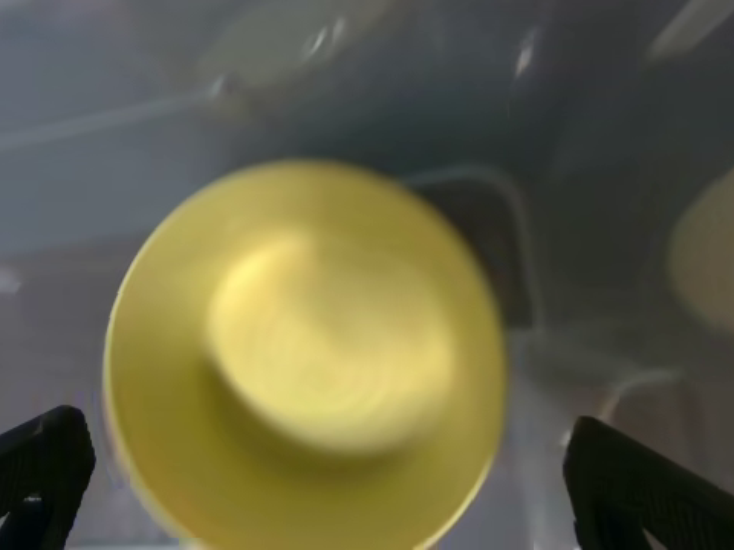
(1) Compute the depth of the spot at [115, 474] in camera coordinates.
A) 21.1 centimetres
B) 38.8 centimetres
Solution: A
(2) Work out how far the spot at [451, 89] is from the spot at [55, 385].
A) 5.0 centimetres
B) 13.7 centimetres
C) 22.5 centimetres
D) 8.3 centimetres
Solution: C
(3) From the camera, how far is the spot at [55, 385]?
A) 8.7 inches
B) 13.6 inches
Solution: A
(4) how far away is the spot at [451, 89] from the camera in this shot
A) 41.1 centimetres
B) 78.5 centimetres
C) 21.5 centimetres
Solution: C
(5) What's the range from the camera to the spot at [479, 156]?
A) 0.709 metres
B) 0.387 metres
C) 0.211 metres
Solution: C
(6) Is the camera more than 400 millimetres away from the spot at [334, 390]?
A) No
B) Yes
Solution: A
